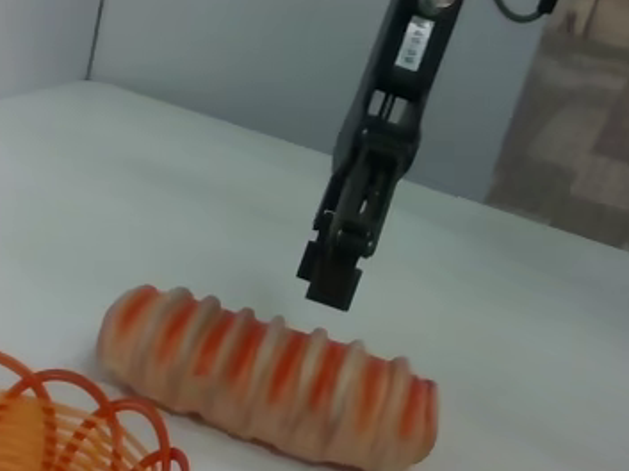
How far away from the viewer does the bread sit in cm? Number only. 41.2
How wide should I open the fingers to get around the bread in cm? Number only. 4.5
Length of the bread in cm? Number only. 13.9
